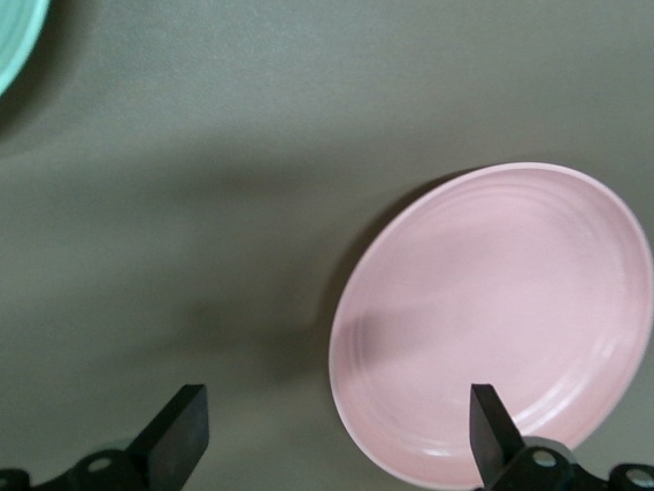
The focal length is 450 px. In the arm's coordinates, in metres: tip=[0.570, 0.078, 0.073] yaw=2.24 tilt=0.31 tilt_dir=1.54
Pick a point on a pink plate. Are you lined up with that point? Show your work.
Pink plate: pixel (510, 281)
Spot straight below the gripper: (312, 301)
Error right in the picture ≈ 0.118 m
Error up in the picture ≈ -0.001 m
Picture right, in the arm's axes = (cos(yaw), sin(yaw)) = (cos(2.24), sin(2.24)) = (-0.620, 0.784)
Picture up, in the arm's axes = (-sin(yaw), cos(yaw)) = (-0.784, -0.620)
Move = error right · picture right + error up · picture up = 0.118 · (-0.620, 0.784) + (-0.001) · (-0.784, -0.620) = (-0.072, 0.093) m
Target = tip + move = (0.570, 0.078) + (-0.072, 0.093) = (0.498, 0.171) m
Distance to move = √((-0.072)² + 0.093²) = 0.118 m
Lined up (within 0.02 m)? 0.118 ≥ 0.02, so no
